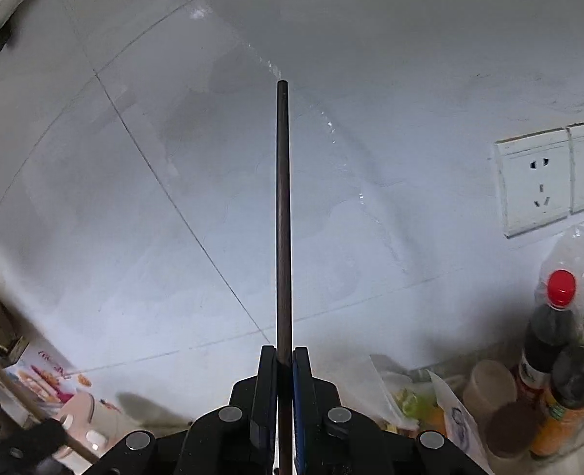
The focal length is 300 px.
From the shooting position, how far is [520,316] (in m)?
0.269

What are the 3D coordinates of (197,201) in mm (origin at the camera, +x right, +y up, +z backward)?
(-75, 30, -229)

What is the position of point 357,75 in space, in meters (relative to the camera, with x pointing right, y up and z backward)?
(0.045, 0.113, -0.182)

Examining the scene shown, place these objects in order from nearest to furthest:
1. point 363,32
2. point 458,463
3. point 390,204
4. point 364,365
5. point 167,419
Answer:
point 458,463 → point 363,32 → point 390,204 → point 364,365 → point 167,419

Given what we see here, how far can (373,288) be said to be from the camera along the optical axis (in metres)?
0.258

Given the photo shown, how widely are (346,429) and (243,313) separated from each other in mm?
222

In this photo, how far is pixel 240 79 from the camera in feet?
0.616

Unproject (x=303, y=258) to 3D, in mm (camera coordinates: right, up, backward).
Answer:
(10, -18, -248)

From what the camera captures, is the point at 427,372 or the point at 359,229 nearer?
the point at 359,229

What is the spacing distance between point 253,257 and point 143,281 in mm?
117

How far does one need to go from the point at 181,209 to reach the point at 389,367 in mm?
279

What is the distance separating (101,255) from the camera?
253 millimetres

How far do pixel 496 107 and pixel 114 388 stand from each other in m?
0.605

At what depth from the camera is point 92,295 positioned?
27.8cm

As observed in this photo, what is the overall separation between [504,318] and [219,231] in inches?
12.59

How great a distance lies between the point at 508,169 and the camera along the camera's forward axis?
194 millimetres

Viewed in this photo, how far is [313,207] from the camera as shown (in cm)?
22.8

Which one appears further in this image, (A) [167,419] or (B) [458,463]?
(A) [167,419]

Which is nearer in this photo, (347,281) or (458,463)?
(458,463)

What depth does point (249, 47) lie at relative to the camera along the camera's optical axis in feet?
0.580

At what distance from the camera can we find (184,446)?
2.15 inches

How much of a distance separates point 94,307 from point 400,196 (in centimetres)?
34.0

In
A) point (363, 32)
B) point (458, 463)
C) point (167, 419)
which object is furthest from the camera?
point (167, 419)
